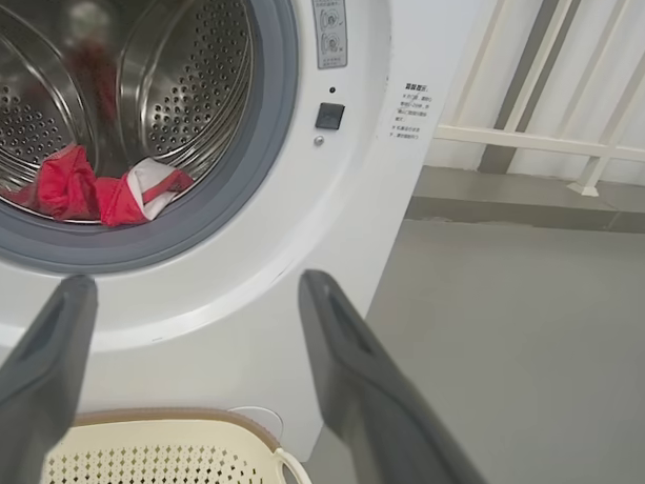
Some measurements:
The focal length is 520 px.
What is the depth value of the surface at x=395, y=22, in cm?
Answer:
41.8
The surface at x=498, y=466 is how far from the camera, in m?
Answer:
0.823
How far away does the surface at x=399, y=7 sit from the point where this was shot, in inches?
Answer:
16.3
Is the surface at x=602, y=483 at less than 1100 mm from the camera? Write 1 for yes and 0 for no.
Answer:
1
